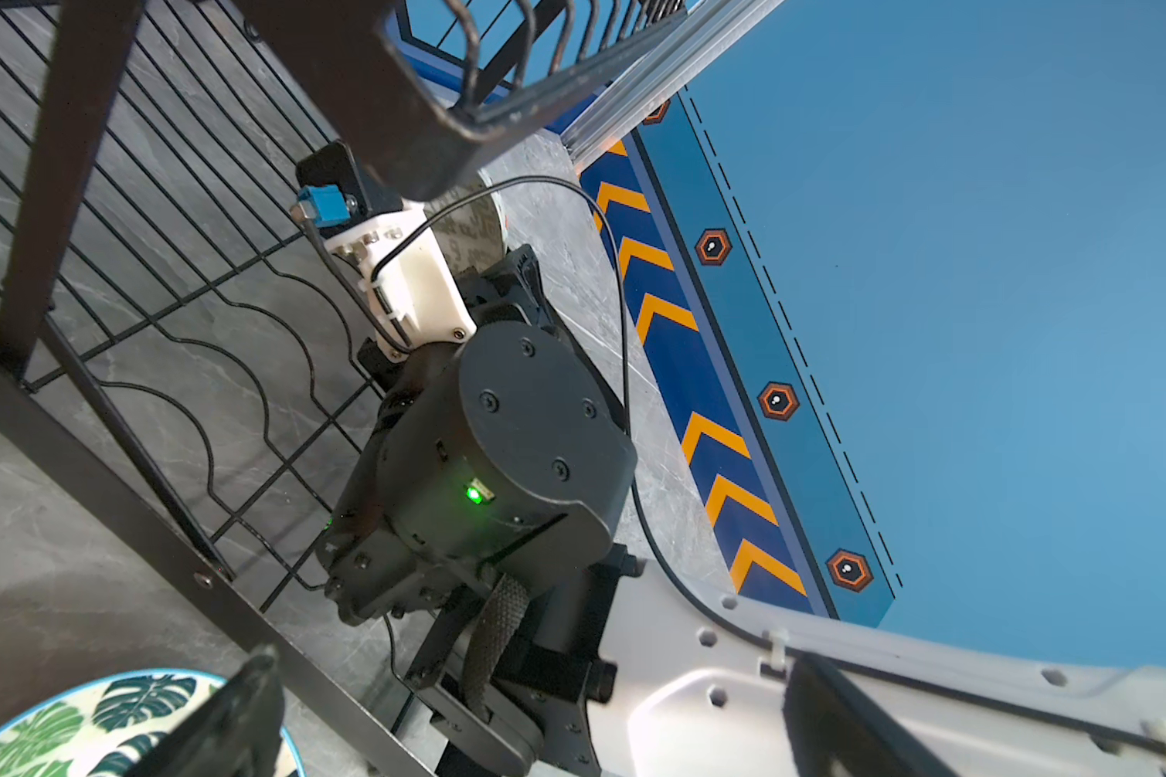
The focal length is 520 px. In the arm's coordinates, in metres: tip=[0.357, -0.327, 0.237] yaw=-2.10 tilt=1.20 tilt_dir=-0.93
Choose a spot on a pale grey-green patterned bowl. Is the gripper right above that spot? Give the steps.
Pale grey-green patterned bowl: at (70, 746)
Going straight down, the gripper lands at: (182, 717)
Error right in the picture ≈ -0.039 m
Error up in the picture ≈ -0.010 m
Picture right, in the arm's axes = (cos(yaw), sin(yaw)) = (cos(-2.10), sin(-2.10)) = (-0.505, -0.863)
Picture up, in the arm's axes = (-sin(yaw), cos(yaw)) = (0.863, -0.505)
Move = error right · picture right + error up · picture up = -0.039 · (-0.505, -0.863) + (-0.010) · (0.863, -0.505) = (0.011, 0.039) m
New position = tip + move = (0.357, -0.327) + (0.011, 0.039) = (0.368, -0.288) m
Distance to move = √(0.011² + 0.039²) = 0.041 m
Lined up (within 0.02 m)? 0.041 ≥ 0.02, so no
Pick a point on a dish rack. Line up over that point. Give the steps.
Dish rack: at (65, 140)
Going straight down, the gripper lands at: (182, 717)
Error right in the picture ≈ -0.099 m
Error up in the picture ≈ 0.086 m
Picture right, in the arm's axes = (cos(yaw), sin(yaw)) = (cos(-2.10), sin(-2.10)) = (-0.505, -0.863)
Picture up, in the arm's axes = (-sin(yaw), cos(yaw)) = (0.863, -0.505)
Move = error right · picture right + error up · picture up = -0.099 · (-0.505, -0.863) + 0.086 · (0.863, -0.505) = (0.124, 0.042) m
New position = tip + move = (0.357, -0.327) + (0.124, 0.042) = (0.481, -0.285) m
Distance to move = √(0.124² + 0.042²) = 0.131 m
Already lined up (within 0.02 m)? 0.131 ≥ 0.02, so no
